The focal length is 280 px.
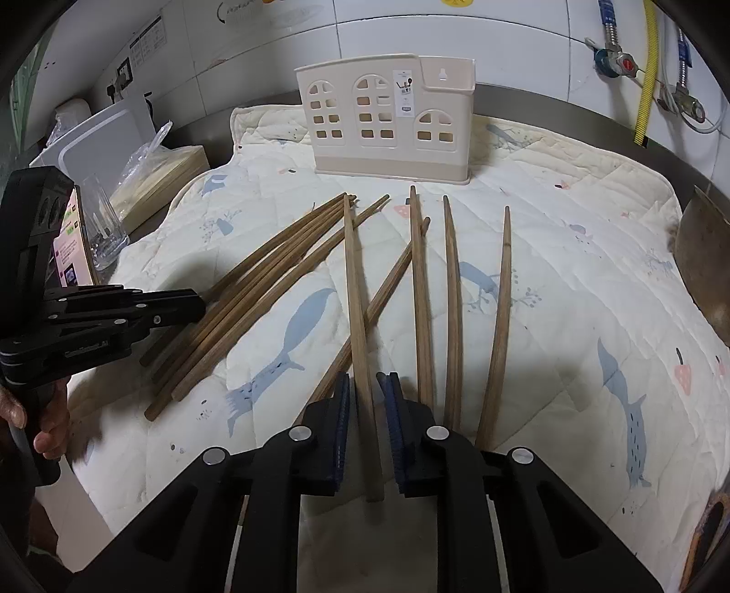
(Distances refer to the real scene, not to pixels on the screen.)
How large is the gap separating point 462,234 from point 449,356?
0.114 metres

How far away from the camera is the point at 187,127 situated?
0.431 meters

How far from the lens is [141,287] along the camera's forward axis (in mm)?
213

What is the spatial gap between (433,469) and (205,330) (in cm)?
16.0

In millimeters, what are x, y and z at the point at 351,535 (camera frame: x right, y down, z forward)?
(-5, 89, 85)

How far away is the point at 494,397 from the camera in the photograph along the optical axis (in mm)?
117

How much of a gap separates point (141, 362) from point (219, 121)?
49.4 centimetres

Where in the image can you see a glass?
(103,227)

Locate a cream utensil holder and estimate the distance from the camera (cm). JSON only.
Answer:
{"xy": [388, 122], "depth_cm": 24.1}

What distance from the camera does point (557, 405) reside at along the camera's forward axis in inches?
4.27

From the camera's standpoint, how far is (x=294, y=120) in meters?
0.350

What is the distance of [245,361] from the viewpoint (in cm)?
14.9

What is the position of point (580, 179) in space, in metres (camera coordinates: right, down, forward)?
(0.286, -0.174, 0.259)

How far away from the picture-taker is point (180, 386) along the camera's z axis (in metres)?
0.135

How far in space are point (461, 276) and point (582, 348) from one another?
0.299 feet

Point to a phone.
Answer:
(70, 246)

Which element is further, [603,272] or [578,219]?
[578,219]

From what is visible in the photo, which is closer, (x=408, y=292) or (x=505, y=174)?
(x=408, y=292)

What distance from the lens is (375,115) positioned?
239 mm
